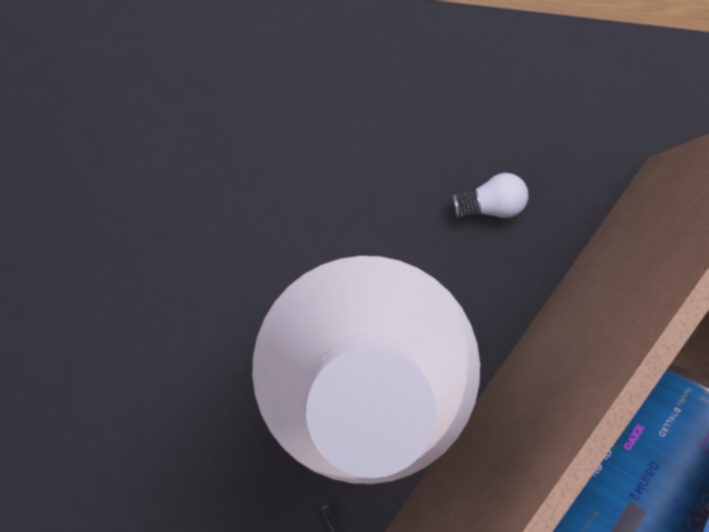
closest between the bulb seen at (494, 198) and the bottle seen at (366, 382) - The bottle
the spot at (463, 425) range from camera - 36.7 centimetres
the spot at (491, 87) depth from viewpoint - 55.7 centimetres
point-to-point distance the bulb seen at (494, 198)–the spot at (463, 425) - 19.3 centimetres
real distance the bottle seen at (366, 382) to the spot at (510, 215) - 30.0 centimetres
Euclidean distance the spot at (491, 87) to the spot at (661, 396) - 18.1 centimetres
